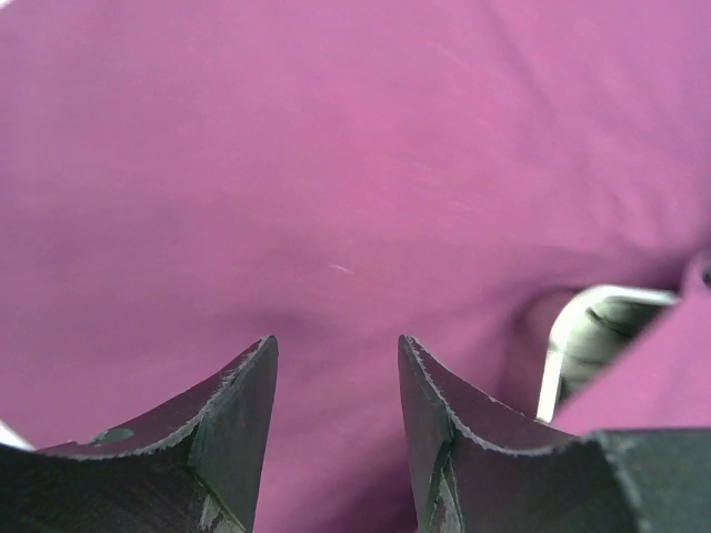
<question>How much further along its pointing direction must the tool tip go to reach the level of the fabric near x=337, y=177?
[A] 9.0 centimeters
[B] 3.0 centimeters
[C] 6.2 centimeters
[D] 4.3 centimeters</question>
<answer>A</answer>
